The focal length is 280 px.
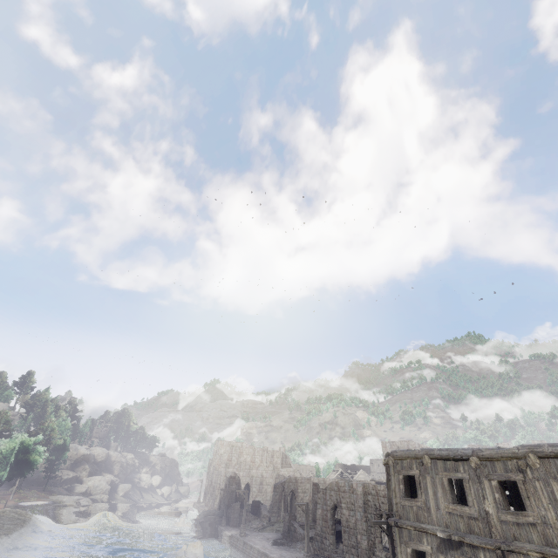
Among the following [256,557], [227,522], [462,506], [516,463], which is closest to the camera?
[516,463]

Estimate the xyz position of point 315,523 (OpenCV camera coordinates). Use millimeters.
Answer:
(4932, 33337, 38031)

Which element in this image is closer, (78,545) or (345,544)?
(345,544)

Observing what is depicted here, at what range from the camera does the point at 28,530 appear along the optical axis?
35.8 m

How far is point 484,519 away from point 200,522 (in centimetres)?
4964

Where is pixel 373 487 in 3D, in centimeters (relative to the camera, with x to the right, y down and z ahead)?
(924, 2039, 2725)

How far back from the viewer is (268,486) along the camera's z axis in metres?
65.7

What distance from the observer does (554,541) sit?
9195 mm

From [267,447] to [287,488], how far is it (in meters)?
30.3

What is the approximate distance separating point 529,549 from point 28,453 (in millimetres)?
67761

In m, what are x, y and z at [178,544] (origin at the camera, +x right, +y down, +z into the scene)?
(-14.18, 37.38, 39.28)

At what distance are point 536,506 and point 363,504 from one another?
2242 cm

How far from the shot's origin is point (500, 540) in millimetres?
10266

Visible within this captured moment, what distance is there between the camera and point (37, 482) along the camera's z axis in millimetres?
68812

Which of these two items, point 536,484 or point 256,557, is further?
point 256,557

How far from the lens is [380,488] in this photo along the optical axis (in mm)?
26578

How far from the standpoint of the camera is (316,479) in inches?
2035

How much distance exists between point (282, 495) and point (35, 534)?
34.2 m

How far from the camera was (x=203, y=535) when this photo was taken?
43750 millimetres

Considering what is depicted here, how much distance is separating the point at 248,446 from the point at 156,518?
2306cm

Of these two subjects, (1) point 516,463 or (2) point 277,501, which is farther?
(2) point 277,501

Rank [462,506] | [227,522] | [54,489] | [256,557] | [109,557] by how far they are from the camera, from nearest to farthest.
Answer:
[462,506] < [256,557] < [109,557] < [227,522] < [54,489]

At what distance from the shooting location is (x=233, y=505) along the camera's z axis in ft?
149
